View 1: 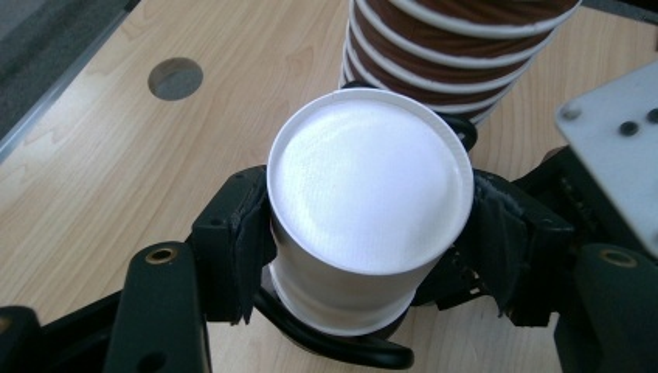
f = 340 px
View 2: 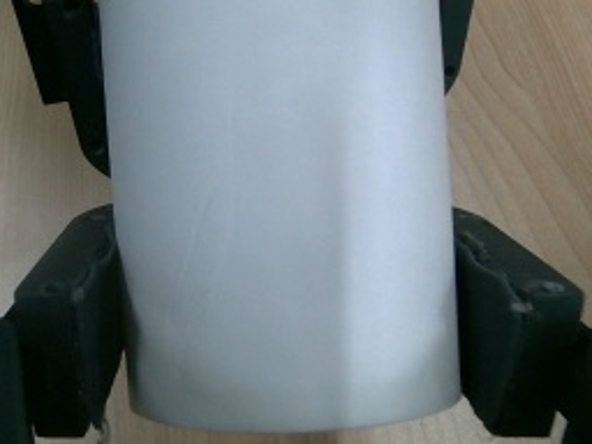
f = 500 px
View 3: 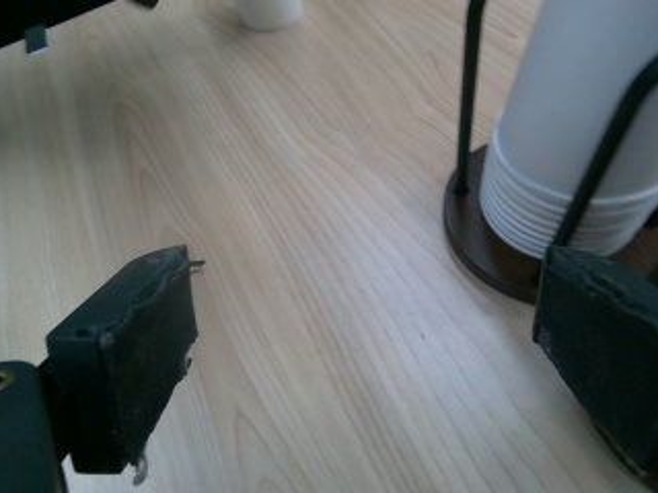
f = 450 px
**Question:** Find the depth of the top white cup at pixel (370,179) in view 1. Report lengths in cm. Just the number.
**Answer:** 9.0

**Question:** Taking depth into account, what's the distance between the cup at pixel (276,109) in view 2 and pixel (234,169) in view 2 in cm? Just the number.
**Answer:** 1.0

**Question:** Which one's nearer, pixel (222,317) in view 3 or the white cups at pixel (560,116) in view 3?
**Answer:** white cups at pixel (560,116) in view 3

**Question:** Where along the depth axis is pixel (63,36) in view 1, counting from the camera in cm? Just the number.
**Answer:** 115.3

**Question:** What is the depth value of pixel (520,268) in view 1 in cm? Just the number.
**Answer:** 7.2

